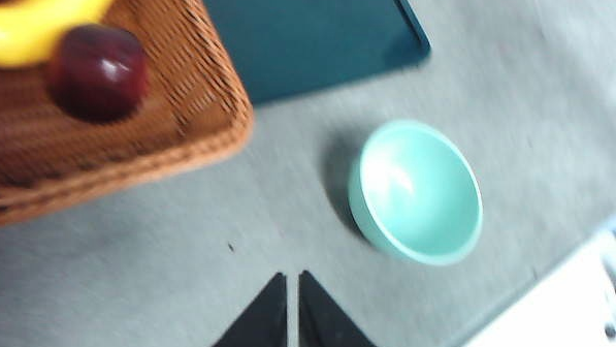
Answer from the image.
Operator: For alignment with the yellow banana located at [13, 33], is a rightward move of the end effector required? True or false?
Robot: false
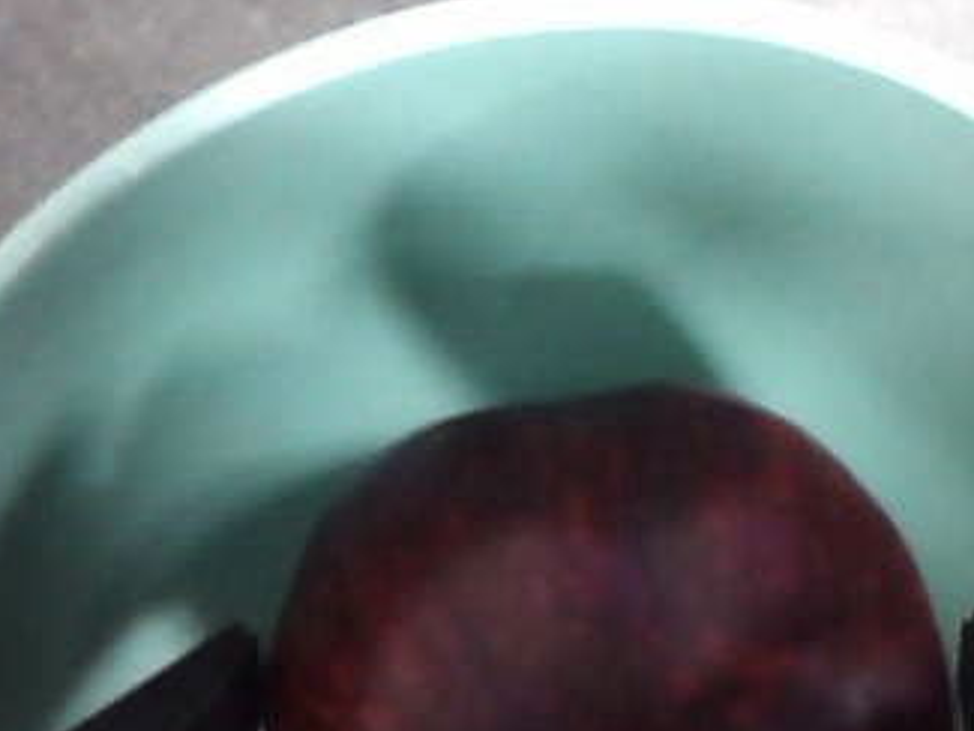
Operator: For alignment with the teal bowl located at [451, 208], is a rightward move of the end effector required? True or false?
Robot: false
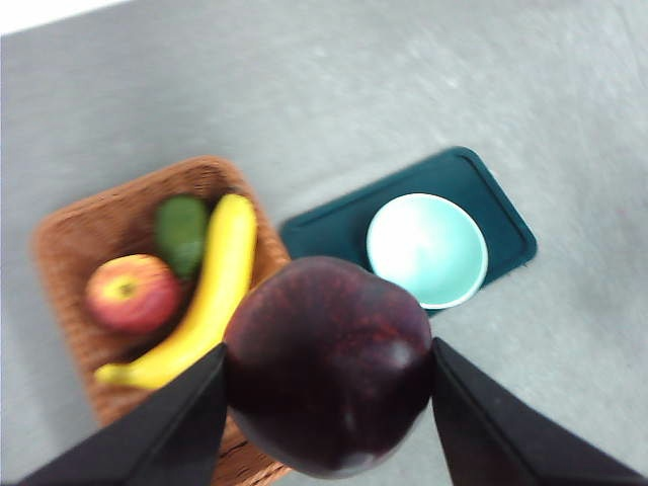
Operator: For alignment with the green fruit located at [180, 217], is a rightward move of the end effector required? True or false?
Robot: false
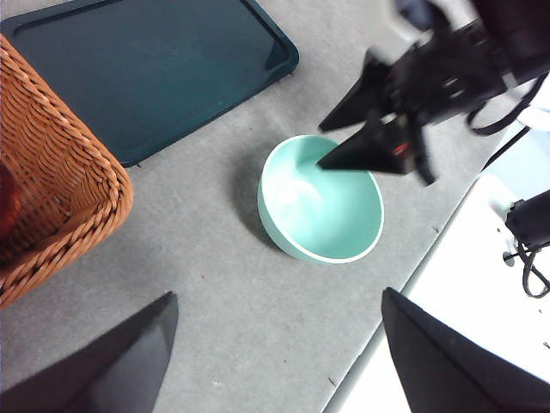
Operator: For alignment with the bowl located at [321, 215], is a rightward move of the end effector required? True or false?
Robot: true
